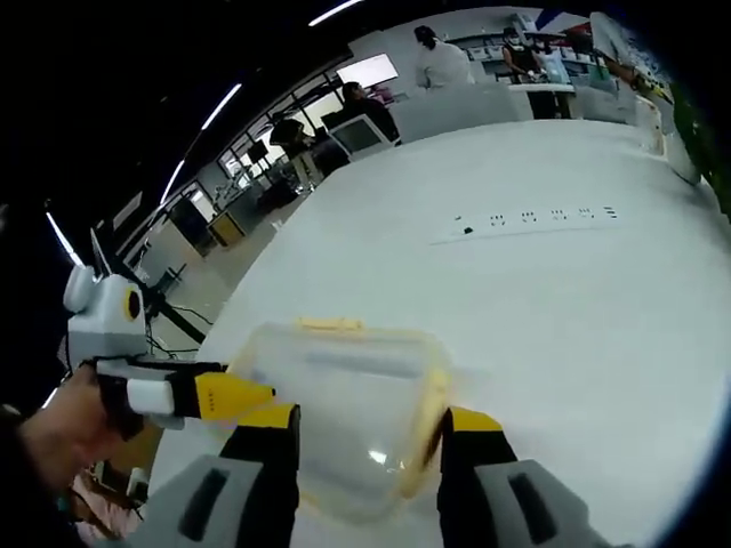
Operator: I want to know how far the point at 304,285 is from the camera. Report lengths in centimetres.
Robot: about 36.0 centimetres
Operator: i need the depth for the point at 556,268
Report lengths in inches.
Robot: about 7.0 inches
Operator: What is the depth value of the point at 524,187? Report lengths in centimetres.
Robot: about 27.8 centimetres
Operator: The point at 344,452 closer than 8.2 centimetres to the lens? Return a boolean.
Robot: false
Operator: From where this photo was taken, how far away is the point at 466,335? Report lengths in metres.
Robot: about 0.187 metres
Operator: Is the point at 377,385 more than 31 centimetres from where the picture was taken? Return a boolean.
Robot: false
